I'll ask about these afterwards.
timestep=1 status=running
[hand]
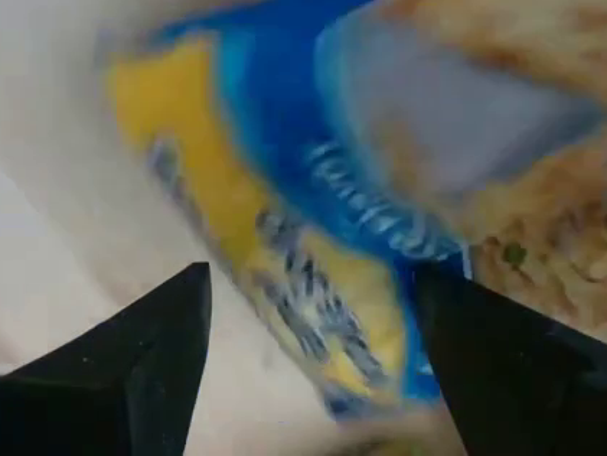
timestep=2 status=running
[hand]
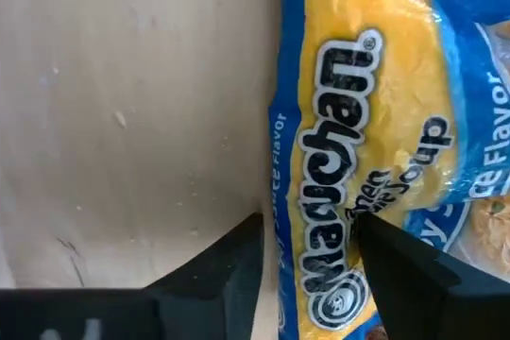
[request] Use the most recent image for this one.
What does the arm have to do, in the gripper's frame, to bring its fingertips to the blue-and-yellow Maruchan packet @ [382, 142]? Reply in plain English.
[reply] To get to the blue-and-yellow Maruchan packet @ [382, 142]: 1.5 centimeters to the right, 3.4 centimeters up and 1.7 centimeters back.
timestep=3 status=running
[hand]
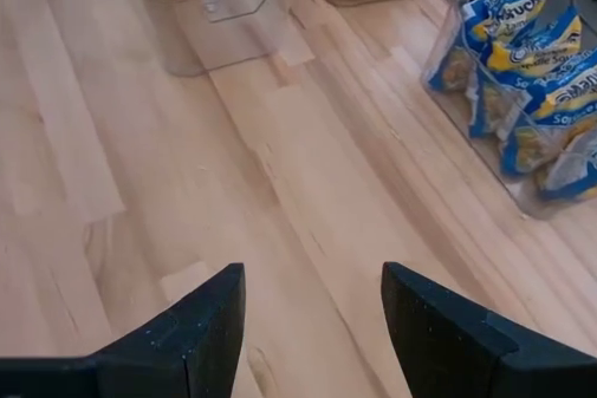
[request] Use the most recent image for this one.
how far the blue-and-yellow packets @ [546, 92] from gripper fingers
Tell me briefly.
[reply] roughly 37.5 centimeters
